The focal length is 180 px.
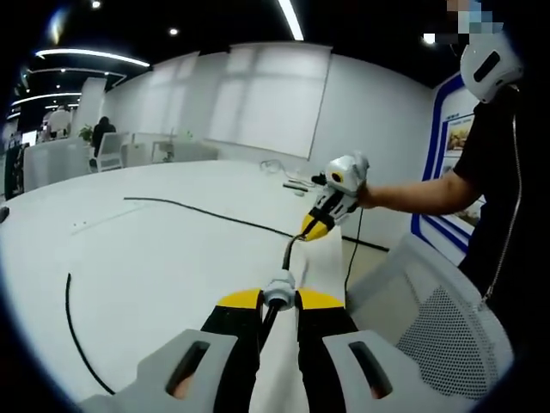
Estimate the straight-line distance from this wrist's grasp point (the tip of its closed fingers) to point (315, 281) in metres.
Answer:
0.248

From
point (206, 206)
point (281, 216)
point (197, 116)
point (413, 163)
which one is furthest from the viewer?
point (197, 116)

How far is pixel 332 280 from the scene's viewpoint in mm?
350

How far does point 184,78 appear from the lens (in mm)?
2543

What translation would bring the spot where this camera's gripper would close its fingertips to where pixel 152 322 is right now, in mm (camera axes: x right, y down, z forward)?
(-169, 91, 45)

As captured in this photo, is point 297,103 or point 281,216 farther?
point 297,103

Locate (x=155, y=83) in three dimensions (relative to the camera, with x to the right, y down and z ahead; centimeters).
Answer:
(-281.8, -284.8, 269.8)

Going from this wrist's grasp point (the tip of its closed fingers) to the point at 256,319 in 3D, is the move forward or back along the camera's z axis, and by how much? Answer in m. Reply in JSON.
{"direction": "back", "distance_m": 0.040}

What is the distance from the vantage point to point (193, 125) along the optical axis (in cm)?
273.9

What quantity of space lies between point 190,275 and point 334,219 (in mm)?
288

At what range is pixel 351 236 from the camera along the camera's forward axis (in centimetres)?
242.7

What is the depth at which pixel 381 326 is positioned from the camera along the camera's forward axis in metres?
0.201

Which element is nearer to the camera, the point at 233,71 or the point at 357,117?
the point at 357,117

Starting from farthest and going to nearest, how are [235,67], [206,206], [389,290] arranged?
1. [235,67]
2. [206,206]
3. [389,290]

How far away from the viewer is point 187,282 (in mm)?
255

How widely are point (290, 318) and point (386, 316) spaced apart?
151 millimetres

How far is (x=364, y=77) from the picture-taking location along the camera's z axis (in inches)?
72.83

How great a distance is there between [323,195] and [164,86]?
4.280 meters

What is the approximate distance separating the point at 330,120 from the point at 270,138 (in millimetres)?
895

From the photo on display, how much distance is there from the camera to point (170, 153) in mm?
2630

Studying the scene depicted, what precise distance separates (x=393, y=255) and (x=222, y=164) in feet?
4.964

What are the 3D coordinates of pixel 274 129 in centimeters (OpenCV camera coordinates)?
(-5.0, -113.5, 245.3)

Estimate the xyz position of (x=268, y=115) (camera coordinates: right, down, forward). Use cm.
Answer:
(-13.9, -135.3, 241.8)

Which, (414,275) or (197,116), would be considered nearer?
(414,275)

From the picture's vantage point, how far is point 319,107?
2.206m

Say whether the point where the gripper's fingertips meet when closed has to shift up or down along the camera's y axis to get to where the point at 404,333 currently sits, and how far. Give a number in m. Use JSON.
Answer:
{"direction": "down", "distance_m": 0.116}

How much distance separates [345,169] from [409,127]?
8.199 feet
